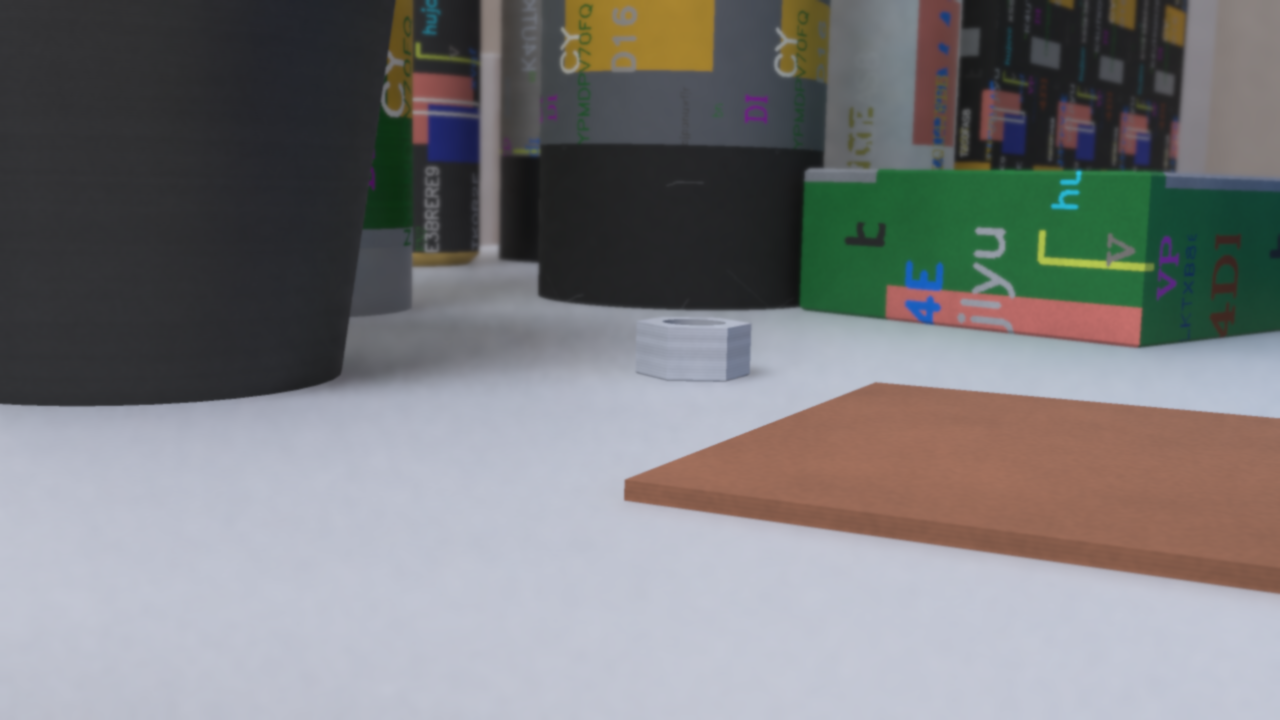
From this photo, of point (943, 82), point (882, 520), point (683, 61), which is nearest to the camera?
point (882, 520)

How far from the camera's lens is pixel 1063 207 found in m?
0.281

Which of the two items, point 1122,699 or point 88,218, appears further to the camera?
point 88,218

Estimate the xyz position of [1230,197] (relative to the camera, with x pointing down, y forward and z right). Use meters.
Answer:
(-0.035, 0.288, 0.126)

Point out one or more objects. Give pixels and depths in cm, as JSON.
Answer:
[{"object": "box", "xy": [1046, 252], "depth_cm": 28.5}]

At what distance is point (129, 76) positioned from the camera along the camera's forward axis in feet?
0.547

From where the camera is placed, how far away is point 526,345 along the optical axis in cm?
25.3

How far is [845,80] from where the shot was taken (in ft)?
1.357

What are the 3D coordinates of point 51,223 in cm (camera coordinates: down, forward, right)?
(-1.7, 16.9, -7.3)

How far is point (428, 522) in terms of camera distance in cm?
12.1

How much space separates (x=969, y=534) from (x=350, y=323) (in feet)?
0.630

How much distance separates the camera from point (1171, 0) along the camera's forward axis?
23.68 inches

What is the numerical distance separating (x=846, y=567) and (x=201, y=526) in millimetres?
55

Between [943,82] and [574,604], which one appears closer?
[574,604]

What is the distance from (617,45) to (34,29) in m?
0.181

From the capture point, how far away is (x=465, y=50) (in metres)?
0.470

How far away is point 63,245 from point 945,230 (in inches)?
7.66

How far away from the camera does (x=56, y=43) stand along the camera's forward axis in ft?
0.537
